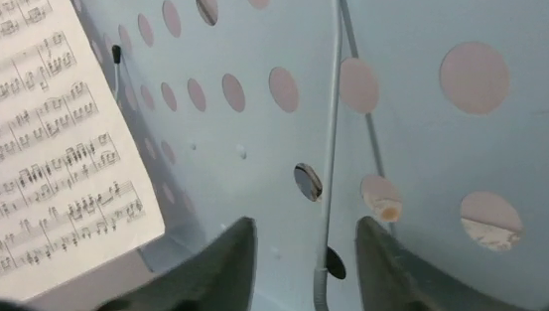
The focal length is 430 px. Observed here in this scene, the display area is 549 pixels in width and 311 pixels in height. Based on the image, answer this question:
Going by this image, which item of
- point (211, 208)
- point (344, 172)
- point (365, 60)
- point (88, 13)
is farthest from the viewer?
point (88, 13)

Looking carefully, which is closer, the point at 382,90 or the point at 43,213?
the point at 382,90

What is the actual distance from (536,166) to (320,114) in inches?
3.21

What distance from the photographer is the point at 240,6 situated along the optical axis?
0.593 ft

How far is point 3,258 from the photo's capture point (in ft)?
1.063

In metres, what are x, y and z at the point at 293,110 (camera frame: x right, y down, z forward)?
(0.008, -0.019, 0.180)

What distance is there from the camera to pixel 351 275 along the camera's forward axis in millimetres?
194

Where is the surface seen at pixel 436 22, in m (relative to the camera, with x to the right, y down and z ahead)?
(0.044, -0.036, 0.114)

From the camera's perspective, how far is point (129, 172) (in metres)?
0.315

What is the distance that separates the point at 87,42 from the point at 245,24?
0.203 metres

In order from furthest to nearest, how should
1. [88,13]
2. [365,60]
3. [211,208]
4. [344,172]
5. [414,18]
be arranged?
[88,13] > [211,208] > [344,172] > [365,60] > [414,18]

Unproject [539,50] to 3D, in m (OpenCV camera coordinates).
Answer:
(0.062, -0.025, 0.096)

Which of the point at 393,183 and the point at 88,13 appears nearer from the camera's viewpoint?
the point at 393,183

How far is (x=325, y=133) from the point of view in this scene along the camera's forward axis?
17.2 centimetres

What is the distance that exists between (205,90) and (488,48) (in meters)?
0.161

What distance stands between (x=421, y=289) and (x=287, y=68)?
0.372ft

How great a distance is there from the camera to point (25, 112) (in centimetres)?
32.6

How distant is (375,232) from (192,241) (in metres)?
0.285

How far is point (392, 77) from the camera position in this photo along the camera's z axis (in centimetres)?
13.3

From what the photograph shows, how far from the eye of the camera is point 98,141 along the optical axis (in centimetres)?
32.0

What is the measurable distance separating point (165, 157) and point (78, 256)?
0.312 ft

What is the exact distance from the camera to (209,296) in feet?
0.264

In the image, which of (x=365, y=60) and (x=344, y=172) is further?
(x=344, y=172)
